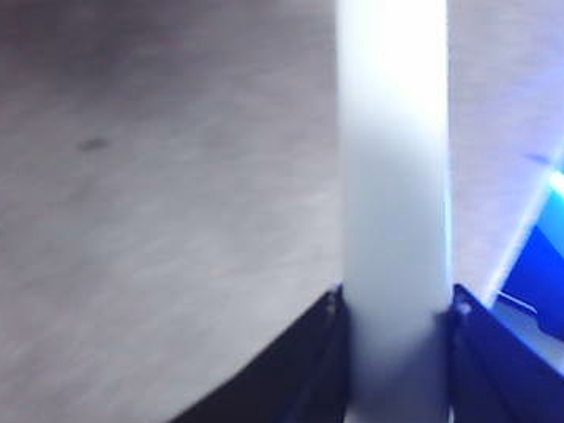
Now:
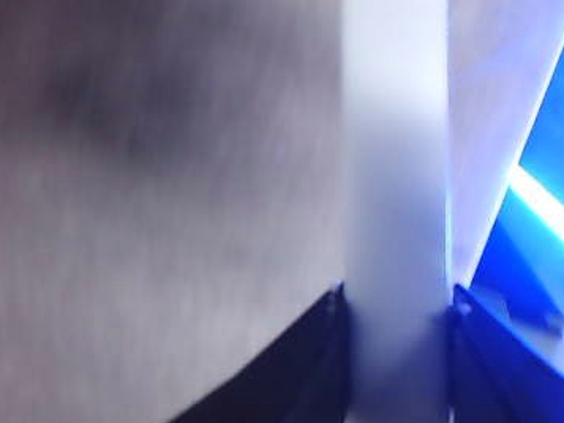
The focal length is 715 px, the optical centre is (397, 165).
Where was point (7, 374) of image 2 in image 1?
[142, 214]
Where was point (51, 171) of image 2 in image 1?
[203, 39]
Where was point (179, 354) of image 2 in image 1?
[289, 214]
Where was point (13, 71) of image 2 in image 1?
out of view
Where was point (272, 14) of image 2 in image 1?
out of view
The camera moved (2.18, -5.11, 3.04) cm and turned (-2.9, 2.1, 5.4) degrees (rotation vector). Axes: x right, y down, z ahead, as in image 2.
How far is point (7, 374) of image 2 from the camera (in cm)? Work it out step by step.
In image 1: (142, 214)
Lens distortion: small
Without the rotation = (142, 214) rotated by (2.9, -2.1, -5.4) degrees = (117, 203)
Parallax in y = 203 - 374 = -171 px
Pixels from centre = 203 - 165 = 38 px
Depth = (focal length · move down - pixels from centre · move ahead) / parallax = (715 · (-5.11) - 38 · 3.04) / (-171) = (-3653.65 - 115.52) / (-171) = -3769.17 / (-171) = 22.0 cm
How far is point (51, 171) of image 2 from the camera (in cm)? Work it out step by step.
In image 1: (203, 39)
Lens distortion: small
Without the rotation = (203, 39) rotated by (2.9, -2.1, -5.4) degrees = (160, 20)
Parallax in y = 20 - 171 = -151 px
Pixels from centre = 20 - 165 = -145 px
Depth = (focal length · move down - pixels from centre · move ahead) / parallax = (715 · (-5.11) - (-145) · 3.04) / (-151) = (-3653.65 - (-440.8)) / (-151) = -3212.85 / (-151) = 21.3 cm
